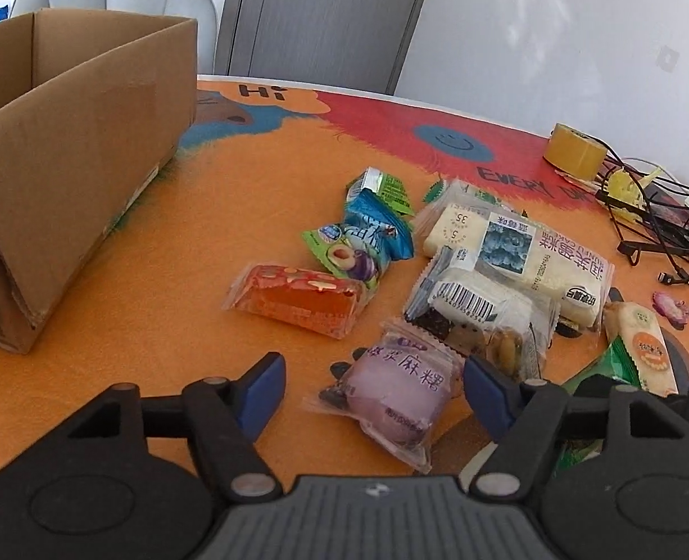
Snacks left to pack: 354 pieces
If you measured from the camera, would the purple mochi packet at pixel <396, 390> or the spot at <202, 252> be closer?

purple mochi packet at pixel <396, 390>

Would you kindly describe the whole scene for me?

A black gripper with blue pads reaches over a brightly coloured surface, mostly orange, with assorted wrapped snacks lying in front of it. An open cardboard box stands on the left, while a roll of yellow tape and a tangle of dark cables sit on the right. Behind the surface there are pale and grey panels.

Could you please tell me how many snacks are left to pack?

There are 354 pieces left to pack.

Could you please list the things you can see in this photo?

I can see several wrapped snacks, an open cardboard box, a roll of yellow tape, some black cables and a colourful painted tabletop or mat.

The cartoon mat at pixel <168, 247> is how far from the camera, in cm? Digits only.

20.7

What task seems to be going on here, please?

It looks as though a gripper is about to pick up wrapped snacks, perhaps to put them in the open box.

